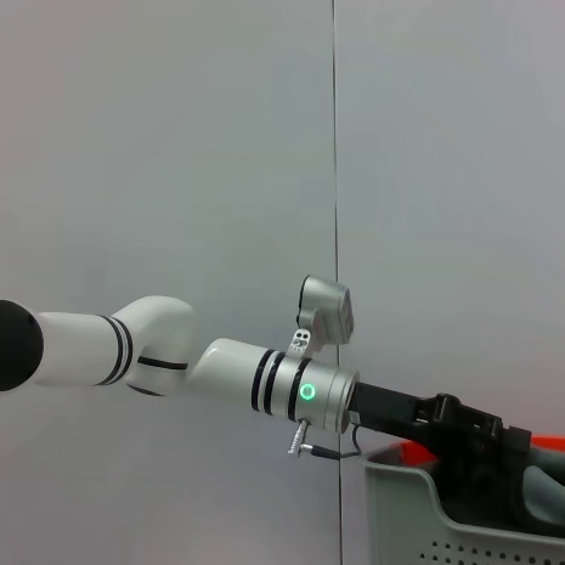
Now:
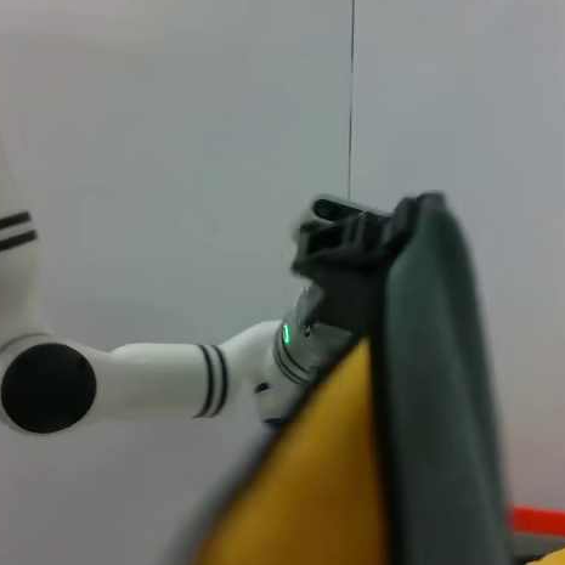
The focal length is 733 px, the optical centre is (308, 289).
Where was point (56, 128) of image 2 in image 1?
[29, 75]
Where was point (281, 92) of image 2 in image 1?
[259, 29]
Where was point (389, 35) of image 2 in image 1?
out of view
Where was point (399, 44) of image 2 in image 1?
out of view
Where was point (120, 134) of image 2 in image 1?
[96, 79]
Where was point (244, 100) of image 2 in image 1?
[222, 38]
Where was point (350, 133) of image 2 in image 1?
[333, 68]
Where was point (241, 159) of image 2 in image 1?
[222, 101]
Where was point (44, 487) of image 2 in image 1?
[42, 440]
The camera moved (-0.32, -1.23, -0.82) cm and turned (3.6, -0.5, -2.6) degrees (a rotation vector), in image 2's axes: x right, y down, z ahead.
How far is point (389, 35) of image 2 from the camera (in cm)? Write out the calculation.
Same point in image 1: out of view, so can't triangulate
Depth by eye ~ 85.7 cm
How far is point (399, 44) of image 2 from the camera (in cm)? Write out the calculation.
Same point in image 1: out of view, so can't triangulate
Depth by eye ~ 85.6 cm
